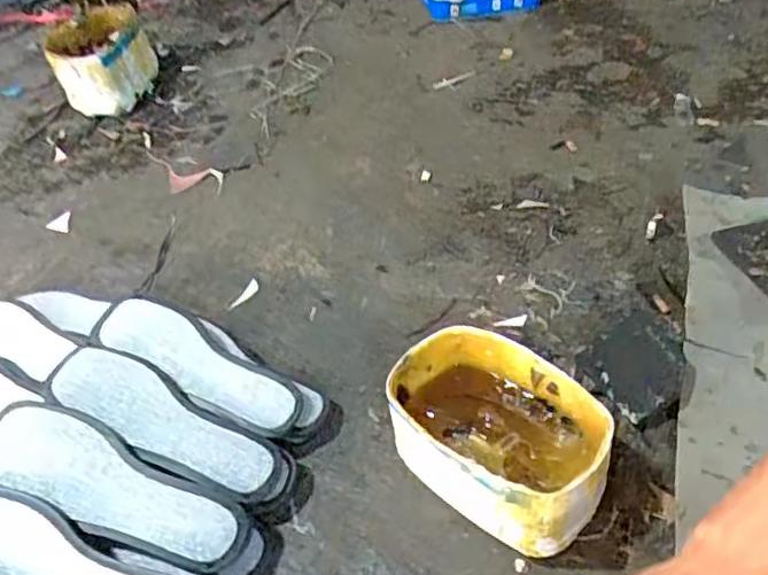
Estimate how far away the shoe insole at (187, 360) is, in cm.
67.6
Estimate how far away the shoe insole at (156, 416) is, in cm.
62.2
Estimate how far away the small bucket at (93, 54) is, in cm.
119.6
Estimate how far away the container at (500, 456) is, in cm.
60.3
